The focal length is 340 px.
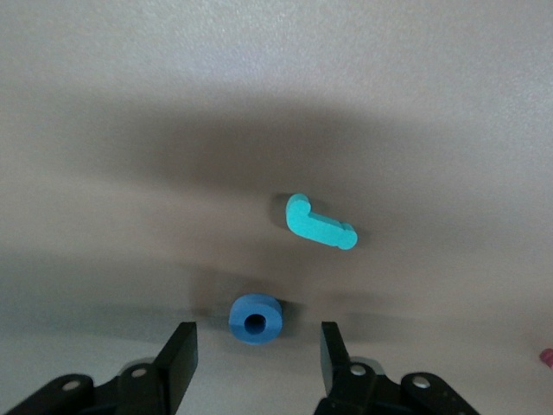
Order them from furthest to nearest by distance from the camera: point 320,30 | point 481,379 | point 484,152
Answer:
point 481,379
point 484,152
point 320,30

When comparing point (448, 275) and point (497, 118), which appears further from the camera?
point (448, 275)

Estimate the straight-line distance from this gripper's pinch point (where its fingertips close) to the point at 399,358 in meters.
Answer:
0.079

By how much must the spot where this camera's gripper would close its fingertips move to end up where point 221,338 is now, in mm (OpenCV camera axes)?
(-18, 1, 1)

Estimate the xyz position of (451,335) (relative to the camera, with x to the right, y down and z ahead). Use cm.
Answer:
(9.1, 6.5, 17.6)

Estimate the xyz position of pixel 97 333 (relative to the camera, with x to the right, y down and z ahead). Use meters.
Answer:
(-0.087, 0.058, 0.159)

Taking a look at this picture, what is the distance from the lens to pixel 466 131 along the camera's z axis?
135 mm

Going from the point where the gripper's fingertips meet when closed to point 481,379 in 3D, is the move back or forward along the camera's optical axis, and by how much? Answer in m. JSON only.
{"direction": "forward", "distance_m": 0.026}

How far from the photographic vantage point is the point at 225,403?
0.182 meters

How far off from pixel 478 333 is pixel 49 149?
21.8 cm

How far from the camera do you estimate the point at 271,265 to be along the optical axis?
15.2cm

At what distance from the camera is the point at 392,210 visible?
146 mm

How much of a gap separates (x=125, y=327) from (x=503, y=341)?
0.646 feet

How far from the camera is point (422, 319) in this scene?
0.170 m

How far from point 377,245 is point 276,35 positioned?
0.315ft

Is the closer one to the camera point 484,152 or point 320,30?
point 320,30

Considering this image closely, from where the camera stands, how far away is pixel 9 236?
0.452 ft

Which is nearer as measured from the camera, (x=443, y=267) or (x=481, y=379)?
(x=443, y=267)

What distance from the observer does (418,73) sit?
12.5 centimetres

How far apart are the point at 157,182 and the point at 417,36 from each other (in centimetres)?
11.2

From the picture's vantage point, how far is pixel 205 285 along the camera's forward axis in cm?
15.3

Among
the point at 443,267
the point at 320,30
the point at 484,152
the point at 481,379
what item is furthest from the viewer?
the point at 481,379

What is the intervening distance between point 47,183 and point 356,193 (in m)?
0.125

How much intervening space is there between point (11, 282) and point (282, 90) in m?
0.143

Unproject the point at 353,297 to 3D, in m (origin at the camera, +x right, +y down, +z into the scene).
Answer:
(0.036, 0.042, 0.162)

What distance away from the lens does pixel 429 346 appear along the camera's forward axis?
178 millimetres

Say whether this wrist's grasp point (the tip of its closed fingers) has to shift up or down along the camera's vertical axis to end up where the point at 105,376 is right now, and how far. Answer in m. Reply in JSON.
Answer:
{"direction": "down", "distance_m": 0.022}
